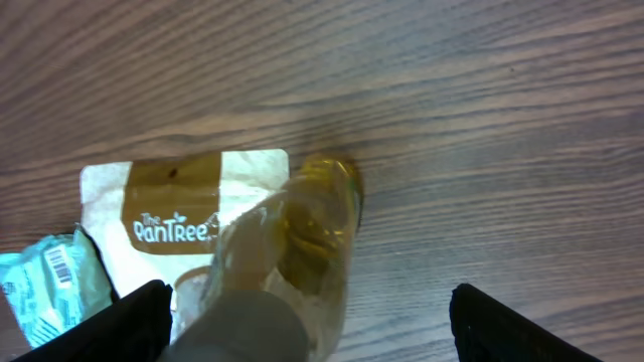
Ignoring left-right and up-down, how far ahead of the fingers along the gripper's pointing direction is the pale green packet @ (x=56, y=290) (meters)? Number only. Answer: 0.102
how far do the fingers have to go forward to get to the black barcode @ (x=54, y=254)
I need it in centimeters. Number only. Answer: 11.3
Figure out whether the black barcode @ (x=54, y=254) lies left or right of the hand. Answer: left
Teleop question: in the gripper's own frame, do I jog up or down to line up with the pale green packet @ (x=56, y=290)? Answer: down
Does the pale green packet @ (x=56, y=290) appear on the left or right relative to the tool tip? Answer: left
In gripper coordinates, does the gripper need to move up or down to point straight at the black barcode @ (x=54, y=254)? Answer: down
